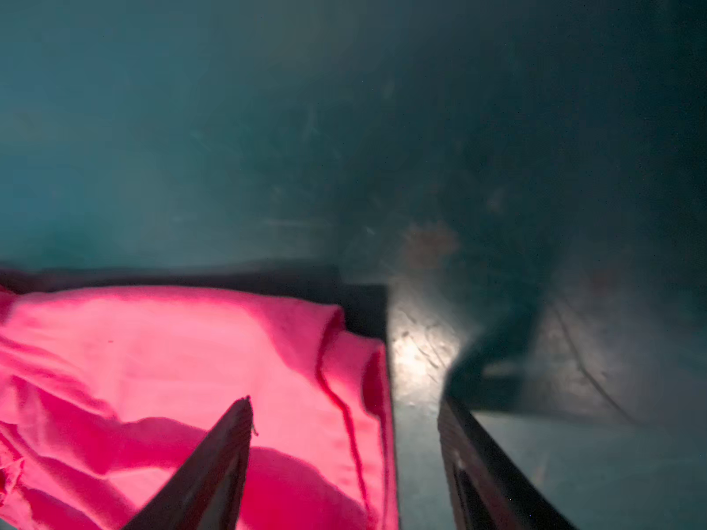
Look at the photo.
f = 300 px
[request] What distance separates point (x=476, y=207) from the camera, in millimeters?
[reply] It's about 77mm away.
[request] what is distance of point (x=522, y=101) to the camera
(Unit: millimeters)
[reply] Point (x=522, y=101) sits about 66mm away.
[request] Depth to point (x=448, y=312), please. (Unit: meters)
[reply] I'd estimate 0.09m.
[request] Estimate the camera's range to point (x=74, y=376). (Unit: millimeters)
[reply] It's roughly 162mm from the lens.
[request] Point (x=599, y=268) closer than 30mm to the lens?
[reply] No.
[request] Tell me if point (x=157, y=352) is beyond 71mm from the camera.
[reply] Yes.
